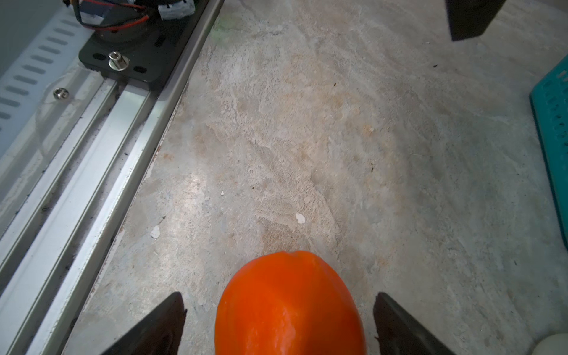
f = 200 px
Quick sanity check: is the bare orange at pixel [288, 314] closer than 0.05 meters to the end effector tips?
Yes.

